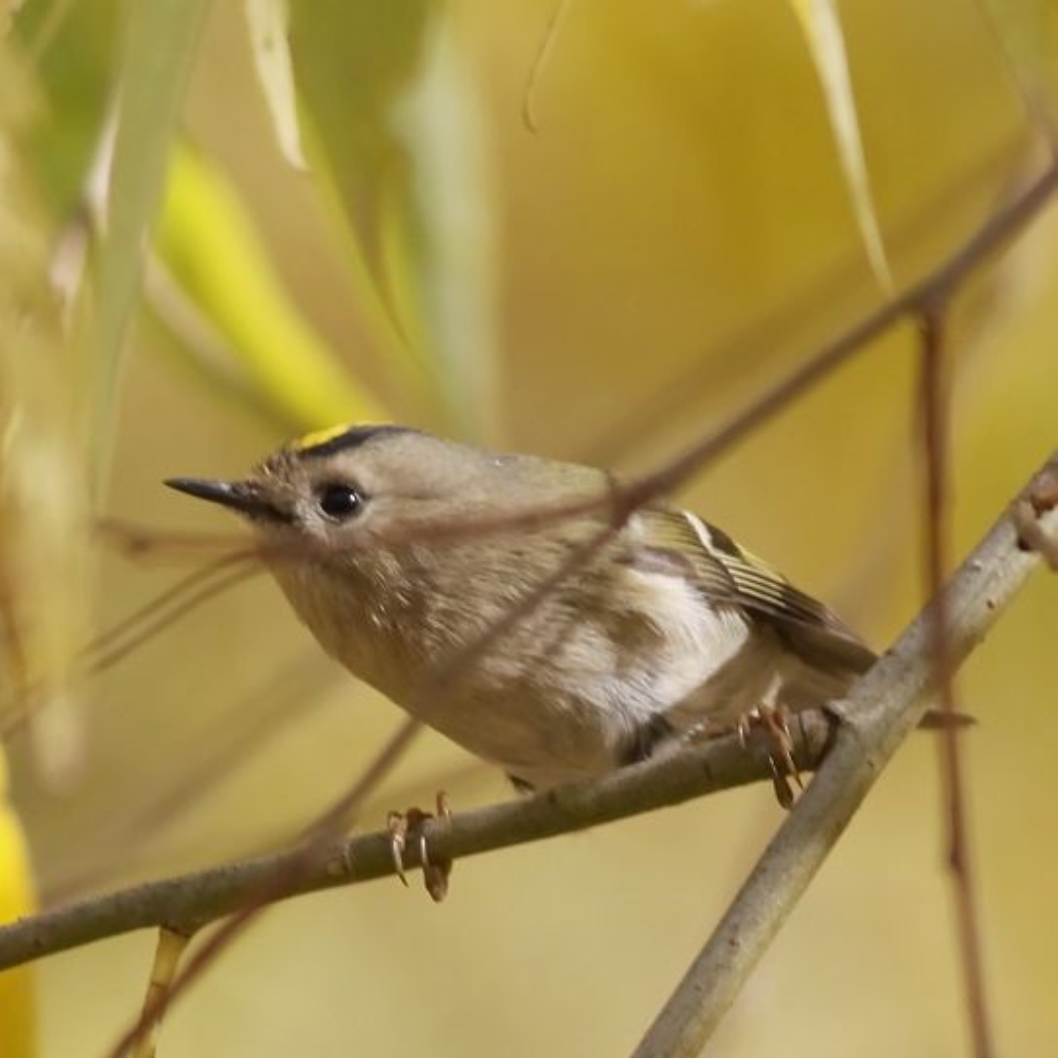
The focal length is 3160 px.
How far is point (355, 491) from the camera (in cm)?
46.6
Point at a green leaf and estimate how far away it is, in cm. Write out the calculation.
Location: (248, 304)
Endpoints: (172, 160), (326, 425)
Span in pixels = √((326 − 172)² + (425 − 160)²) = 306 px
Actual span ≈ 3.7 cm
Distance from the camera = focal length × actual span ÷ span in pixels = 3160 × 3.7 ÷ 306 = 38.2 cm
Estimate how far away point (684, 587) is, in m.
0.469
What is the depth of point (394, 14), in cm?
35.0
